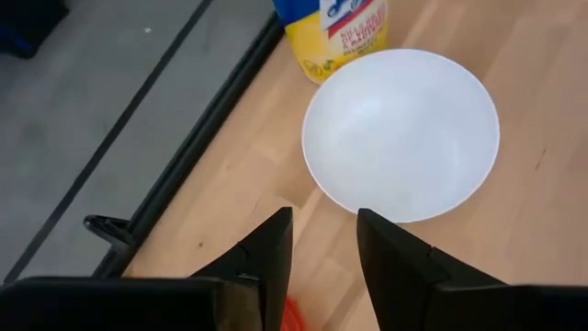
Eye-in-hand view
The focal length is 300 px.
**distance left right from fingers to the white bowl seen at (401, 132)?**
3.6 inches right

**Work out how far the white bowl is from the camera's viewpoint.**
approximately 11.4 inches

